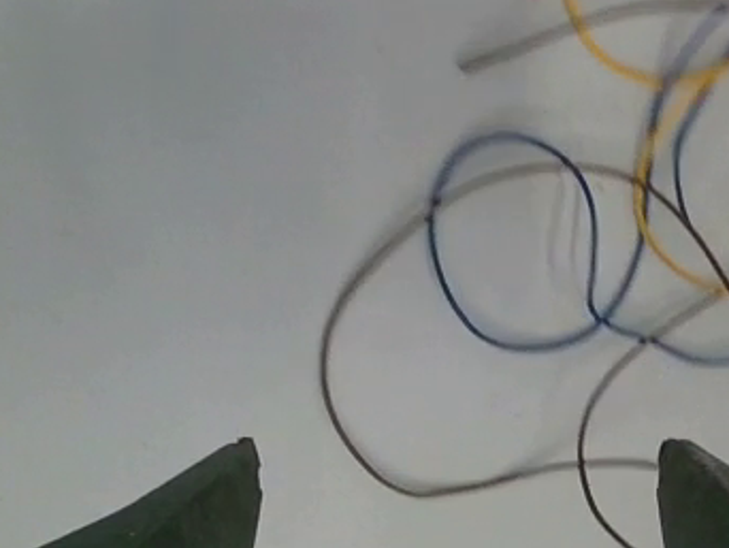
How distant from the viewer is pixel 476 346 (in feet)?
0.887

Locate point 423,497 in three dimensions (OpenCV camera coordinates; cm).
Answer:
(2.0, 7.8, 28.3)

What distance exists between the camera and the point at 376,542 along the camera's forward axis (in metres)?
0.286

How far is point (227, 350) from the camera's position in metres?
0.263

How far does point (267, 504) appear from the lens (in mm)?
278

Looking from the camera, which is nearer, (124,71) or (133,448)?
(124,71)

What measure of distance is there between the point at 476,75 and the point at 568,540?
0.167 meters

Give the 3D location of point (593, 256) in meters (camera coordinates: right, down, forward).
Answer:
(0.074, -0.006, 0.266)

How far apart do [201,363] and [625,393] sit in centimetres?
14.2

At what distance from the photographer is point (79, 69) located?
240 millimetres

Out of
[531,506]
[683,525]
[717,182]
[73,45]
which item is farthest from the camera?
[531,506]

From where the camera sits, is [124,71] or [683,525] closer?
[683,525]

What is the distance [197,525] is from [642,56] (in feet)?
0.656

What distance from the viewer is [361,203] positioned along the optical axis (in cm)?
25.5

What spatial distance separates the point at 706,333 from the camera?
0.276 meters

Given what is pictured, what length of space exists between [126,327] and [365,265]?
74mm

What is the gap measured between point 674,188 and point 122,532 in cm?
21.3

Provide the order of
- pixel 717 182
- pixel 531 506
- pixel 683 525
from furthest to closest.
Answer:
pixel 531 506 → pixel 717 182 → pixel 683 525

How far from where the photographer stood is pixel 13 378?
0.261 meters

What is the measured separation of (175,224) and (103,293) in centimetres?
3.0

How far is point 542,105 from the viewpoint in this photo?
0.252 m

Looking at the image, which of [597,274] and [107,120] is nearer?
[107,120]

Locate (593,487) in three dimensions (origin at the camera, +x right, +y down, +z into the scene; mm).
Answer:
(82, 77, 288)
